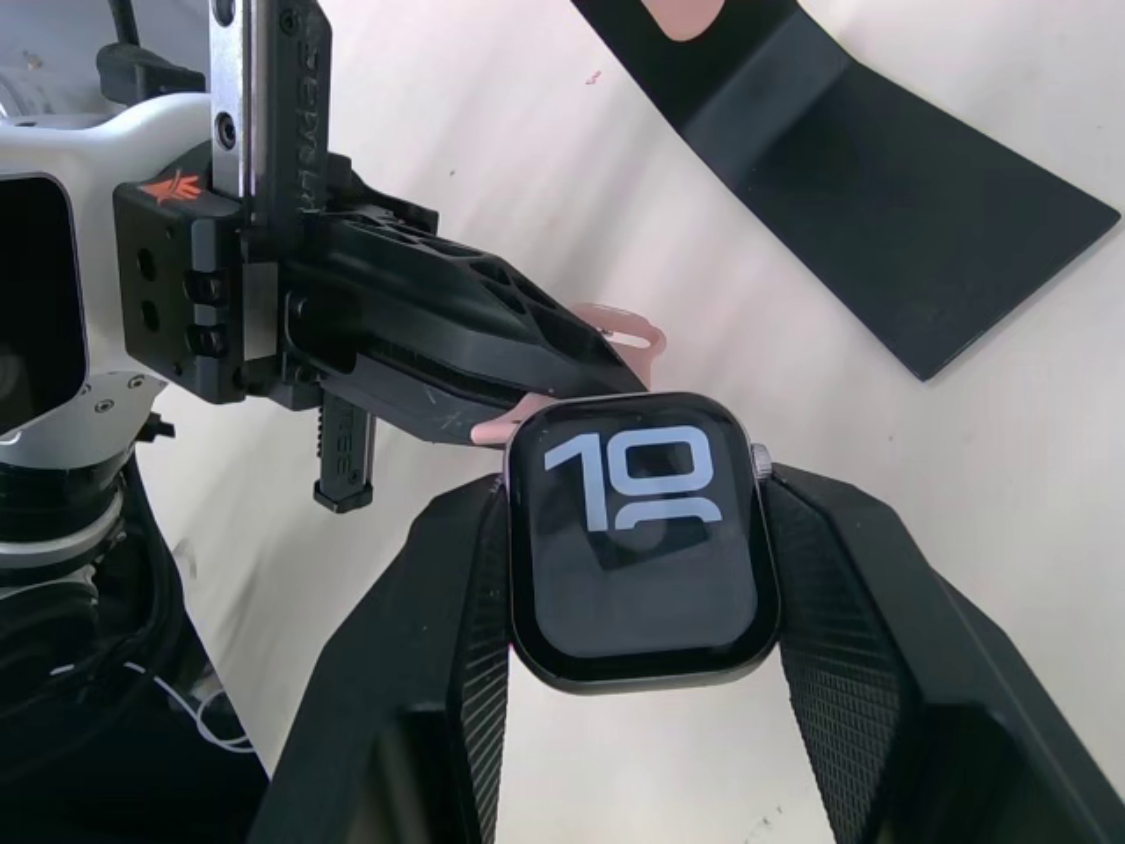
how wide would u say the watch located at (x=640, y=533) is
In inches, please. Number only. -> 1.3
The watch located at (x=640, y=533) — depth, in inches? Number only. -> 3.6
